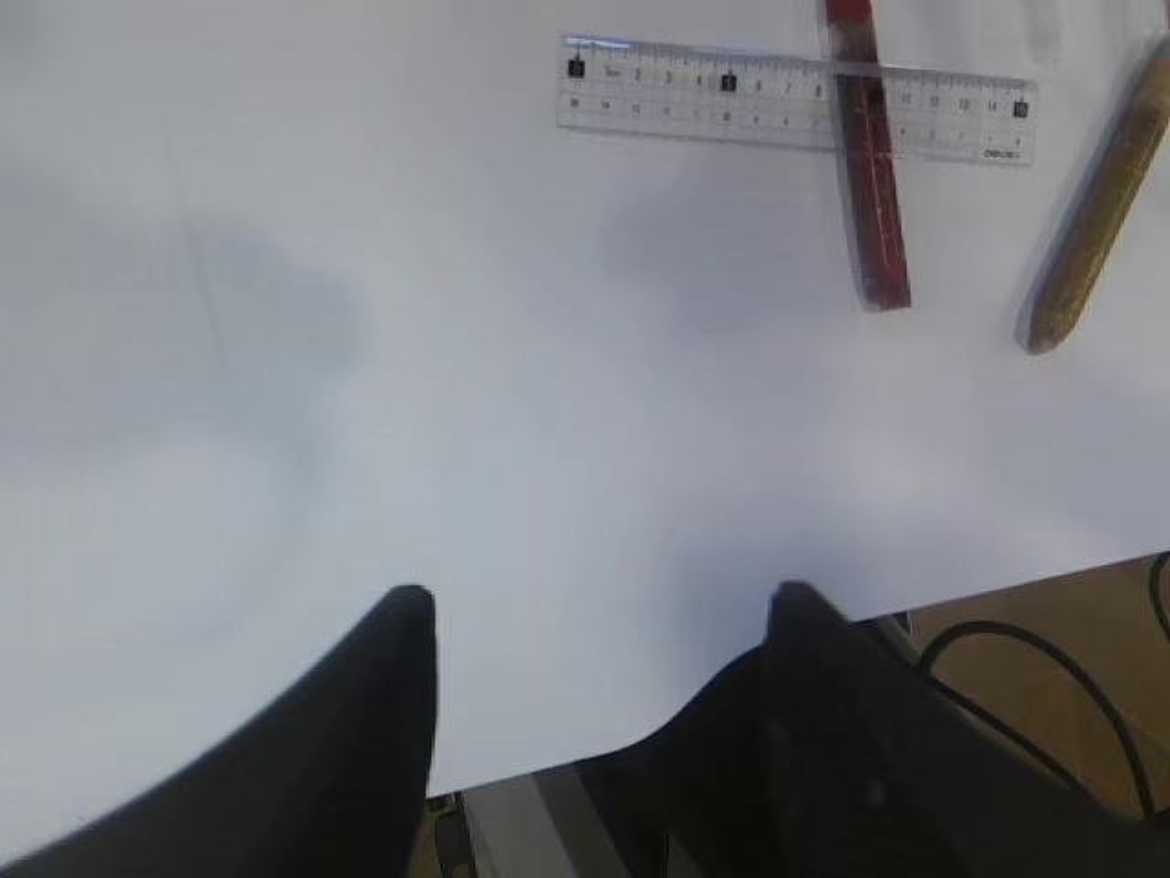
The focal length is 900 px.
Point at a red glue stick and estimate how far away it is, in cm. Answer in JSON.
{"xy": [869, 174], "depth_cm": 30.8}
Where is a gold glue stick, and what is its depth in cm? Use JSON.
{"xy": [1097, 202], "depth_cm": 33.1}
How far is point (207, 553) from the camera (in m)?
0.275
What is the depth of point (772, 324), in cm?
31.3
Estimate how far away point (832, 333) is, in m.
0.318
